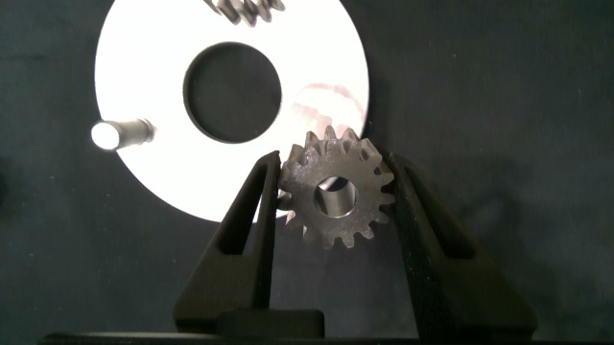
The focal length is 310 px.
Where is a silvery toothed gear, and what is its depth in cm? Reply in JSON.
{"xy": [324, 212], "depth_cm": 10.9}
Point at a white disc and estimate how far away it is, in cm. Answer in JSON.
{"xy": [193, 168], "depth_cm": 16.6}
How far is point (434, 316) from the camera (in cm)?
7.4
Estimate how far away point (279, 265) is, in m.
0.186
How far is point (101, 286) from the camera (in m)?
0.187
